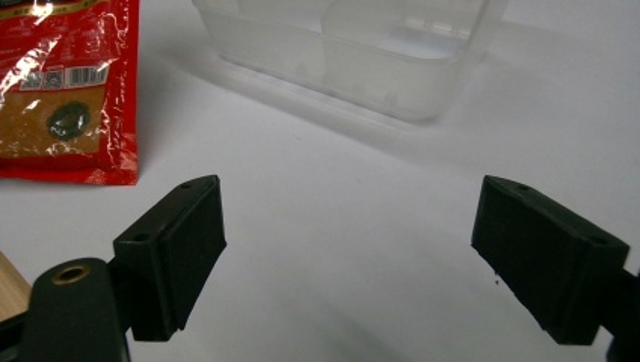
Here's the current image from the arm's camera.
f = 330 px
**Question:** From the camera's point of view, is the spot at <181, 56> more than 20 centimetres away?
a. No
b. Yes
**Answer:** b. Yes

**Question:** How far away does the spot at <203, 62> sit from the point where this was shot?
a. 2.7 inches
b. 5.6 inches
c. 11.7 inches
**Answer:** c. 11.7 inches

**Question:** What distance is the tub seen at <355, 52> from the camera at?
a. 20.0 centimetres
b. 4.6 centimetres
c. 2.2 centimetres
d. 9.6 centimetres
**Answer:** a. 20.0 centimetres

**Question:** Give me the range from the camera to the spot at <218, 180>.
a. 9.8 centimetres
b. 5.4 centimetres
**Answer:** a. 9.8 centimetres

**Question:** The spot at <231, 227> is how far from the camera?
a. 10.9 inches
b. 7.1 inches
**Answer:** b. 7.1 inches

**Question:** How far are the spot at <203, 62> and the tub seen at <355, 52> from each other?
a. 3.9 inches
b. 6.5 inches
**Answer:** b. 6.5 inches

